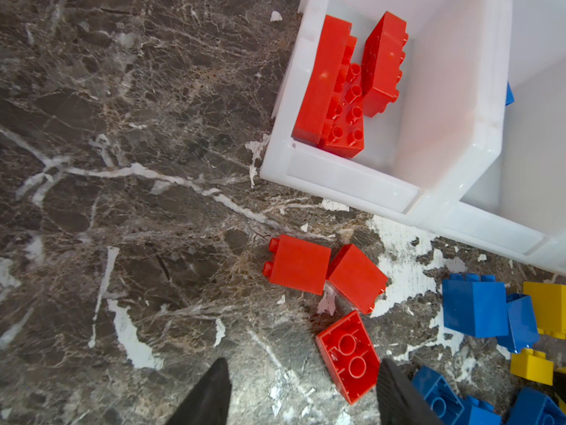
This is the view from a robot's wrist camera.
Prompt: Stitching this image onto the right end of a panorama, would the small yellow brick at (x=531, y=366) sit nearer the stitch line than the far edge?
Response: no

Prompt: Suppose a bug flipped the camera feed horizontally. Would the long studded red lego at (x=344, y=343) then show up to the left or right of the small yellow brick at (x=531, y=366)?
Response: right

